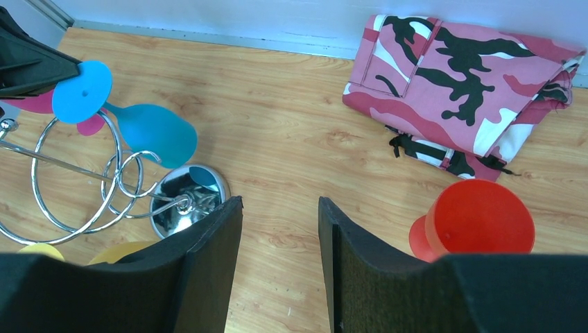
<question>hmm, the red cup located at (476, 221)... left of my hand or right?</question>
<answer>right</answer>
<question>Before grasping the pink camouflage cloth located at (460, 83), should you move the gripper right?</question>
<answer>yes</answer>
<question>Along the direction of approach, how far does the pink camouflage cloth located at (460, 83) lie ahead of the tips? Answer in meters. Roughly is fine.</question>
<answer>around 0.26 meters</answer>
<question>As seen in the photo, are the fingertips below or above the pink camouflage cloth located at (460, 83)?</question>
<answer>below</answer>
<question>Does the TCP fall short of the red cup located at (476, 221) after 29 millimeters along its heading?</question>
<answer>yes</answer>
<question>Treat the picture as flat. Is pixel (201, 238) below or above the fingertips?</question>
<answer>below</answer>
